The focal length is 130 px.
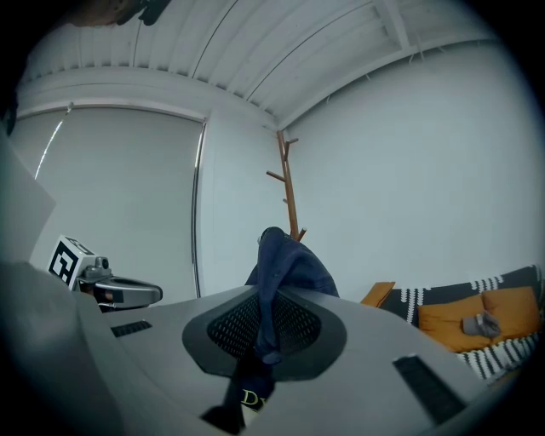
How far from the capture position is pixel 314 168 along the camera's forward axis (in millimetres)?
1280

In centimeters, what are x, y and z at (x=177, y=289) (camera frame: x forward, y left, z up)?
(84.7, 78.6, -58.6)

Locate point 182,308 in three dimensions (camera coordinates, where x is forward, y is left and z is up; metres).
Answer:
(0.057, 0.052, -0.052)

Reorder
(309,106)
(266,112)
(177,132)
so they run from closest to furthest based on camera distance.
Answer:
(177,132) < (309,106) < (266,112)

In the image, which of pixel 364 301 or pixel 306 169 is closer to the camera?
pixel 364 301

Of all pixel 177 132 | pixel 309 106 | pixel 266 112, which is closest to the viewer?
pixel 177 132

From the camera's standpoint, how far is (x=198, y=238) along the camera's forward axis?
0.882 metres

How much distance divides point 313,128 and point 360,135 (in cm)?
58.4

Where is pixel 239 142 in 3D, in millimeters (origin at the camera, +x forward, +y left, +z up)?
(1166, 329, 776)

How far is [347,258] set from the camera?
3.263 feet

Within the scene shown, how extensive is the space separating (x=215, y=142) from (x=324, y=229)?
129.2cm

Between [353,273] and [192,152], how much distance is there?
185.5 centimetres

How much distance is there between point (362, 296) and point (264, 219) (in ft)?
3.644

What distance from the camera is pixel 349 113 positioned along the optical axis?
95.4 centimetres

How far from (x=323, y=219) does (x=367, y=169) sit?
0.599 metres

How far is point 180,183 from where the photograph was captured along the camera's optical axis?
981 millimetres

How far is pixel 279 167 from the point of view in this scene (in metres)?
1.475

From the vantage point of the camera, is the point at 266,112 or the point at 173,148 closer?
the point at 173,148

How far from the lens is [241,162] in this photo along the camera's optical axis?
1144 mm

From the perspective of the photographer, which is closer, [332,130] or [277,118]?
[332,130]

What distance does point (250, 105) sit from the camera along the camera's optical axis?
4.366 ft

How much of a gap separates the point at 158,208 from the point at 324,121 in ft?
6.059

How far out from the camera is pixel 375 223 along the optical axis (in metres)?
0.846
